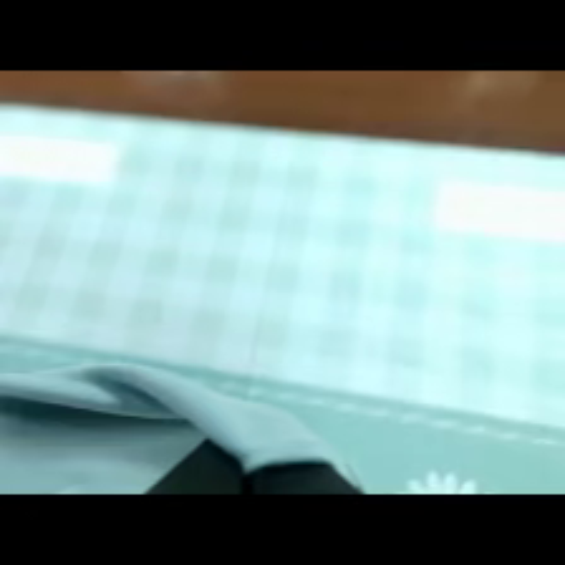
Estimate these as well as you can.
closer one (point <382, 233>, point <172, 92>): point <382, 233>
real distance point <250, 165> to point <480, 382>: 411mm
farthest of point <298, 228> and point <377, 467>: point <298, 228>
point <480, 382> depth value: 649mm
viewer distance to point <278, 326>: 702mm
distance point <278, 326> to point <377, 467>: 198mm
